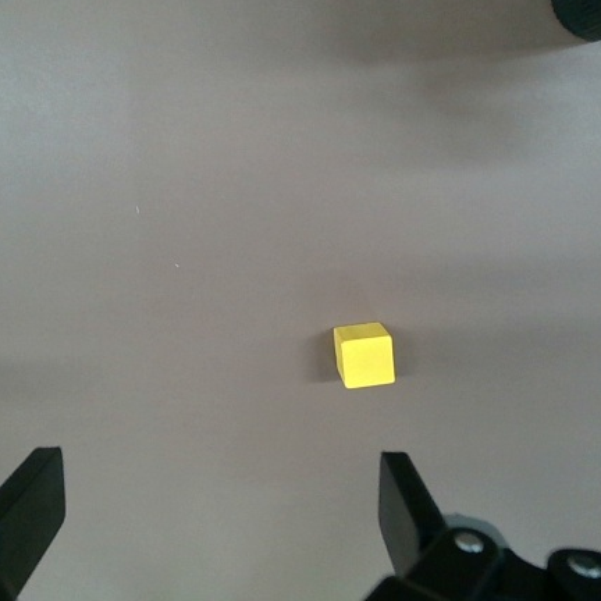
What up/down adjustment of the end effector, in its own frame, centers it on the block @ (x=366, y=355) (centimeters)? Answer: Down: 6.4 centimeters
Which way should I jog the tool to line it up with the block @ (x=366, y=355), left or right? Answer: Right
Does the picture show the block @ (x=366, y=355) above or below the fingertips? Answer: Above
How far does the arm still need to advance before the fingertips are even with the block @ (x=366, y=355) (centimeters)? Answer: Roughly 35.0 centimeters
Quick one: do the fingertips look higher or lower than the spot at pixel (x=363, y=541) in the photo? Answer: Higher
